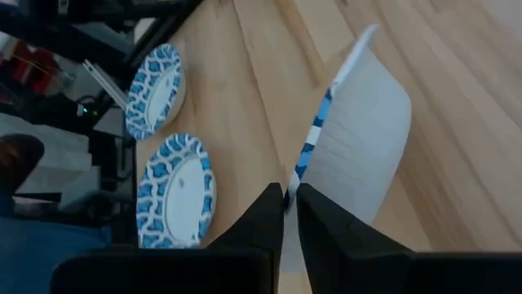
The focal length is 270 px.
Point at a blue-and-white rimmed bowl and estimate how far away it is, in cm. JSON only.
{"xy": [158, 86], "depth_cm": 54.4}
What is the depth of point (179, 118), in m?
0.475
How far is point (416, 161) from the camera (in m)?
0.224
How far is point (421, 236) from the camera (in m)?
0.210
